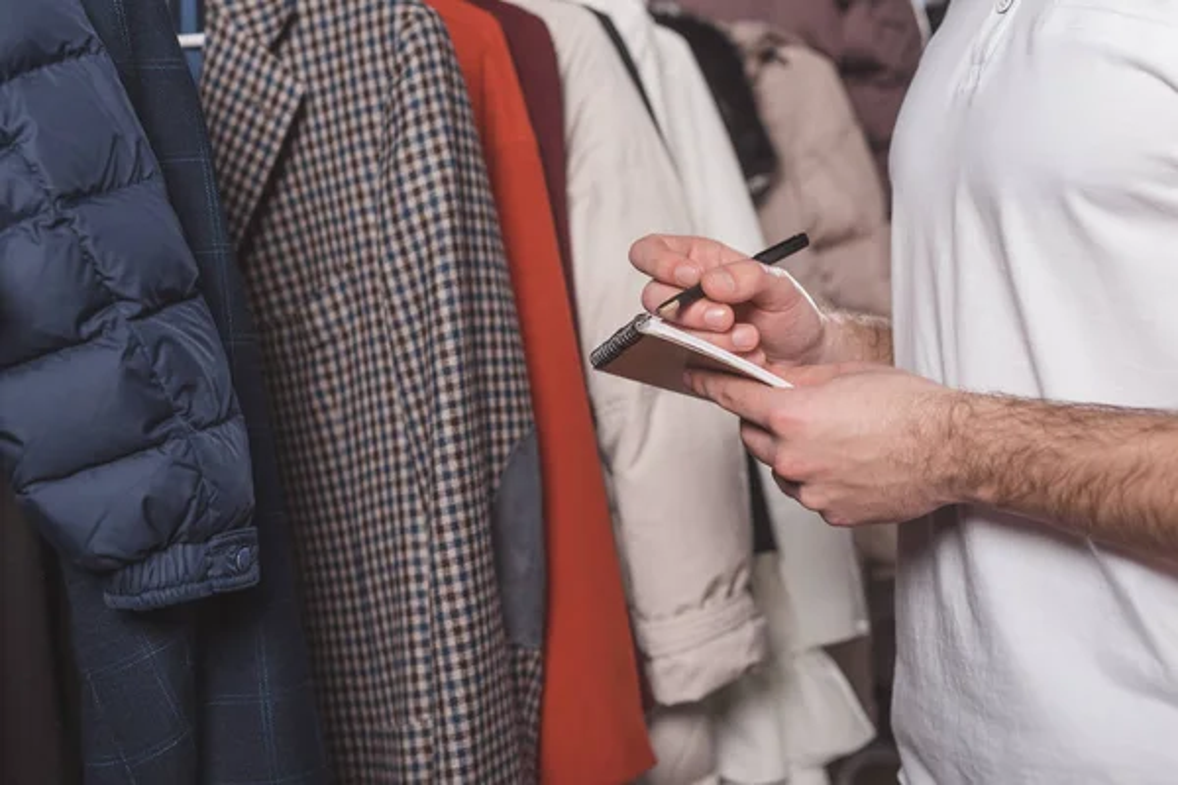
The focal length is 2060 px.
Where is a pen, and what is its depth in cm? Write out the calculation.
Location: (762, 258)
Edge pixels: (654, 313), (807, 238)
Span in pixels = √((807 − 654)² + (313 − 238)²) = 170 px
Actual span ≈ 10.5 cm
Distance = focal length × actual span ÷ span in pixels = 2060 × 10.5 ÷ 170 = 127.2 cm
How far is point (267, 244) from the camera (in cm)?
143.6
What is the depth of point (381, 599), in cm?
141.7
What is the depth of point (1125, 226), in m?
1.15
